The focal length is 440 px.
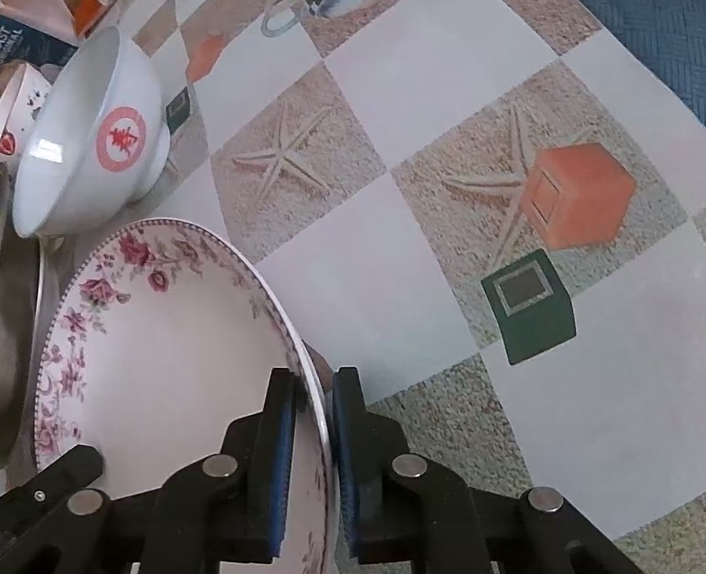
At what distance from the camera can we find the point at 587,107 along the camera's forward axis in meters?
0.103

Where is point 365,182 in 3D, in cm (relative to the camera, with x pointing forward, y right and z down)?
(13.7, 0.4, -3.3)

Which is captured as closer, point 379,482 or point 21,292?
point 379,482

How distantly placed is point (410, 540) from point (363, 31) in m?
0.162

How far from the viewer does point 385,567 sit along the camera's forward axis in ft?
0.363

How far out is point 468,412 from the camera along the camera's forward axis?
10.9cm

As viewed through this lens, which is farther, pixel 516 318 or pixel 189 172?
pixel 189 172

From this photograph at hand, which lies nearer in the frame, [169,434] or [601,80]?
[601,80]

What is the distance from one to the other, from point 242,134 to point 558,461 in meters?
0.164

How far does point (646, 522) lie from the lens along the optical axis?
0.258 feet

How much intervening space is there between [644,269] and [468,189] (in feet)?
0.177

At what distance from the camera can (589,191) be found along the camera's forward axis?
0.101 meters

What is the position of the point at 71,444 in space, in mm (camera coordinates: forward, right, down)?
(175, -137, 81)

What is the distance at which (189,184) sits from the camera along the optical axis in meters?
0.185

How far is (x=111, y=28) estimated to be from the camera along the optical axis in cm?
16.2

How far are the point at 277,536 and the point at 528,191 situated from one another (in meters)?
0.101

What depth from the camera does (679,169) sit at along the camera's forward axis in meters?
0.088

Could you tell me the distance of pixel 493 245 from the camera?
0.372ft

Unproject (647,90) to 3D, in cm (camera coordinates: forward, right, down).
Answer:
(9.4, 8.4, -5.3)

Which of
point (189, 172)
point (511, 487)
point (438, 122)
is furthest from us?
point (189, 172)

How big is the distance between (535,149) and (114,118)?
150mm

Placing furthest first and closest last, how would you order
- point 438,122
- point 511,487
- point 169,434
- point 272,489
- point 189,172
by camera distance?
point 189,172
point 169,434
point 438,122
point 511,487
point 272,489

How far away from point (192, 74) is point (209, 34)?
0.026m
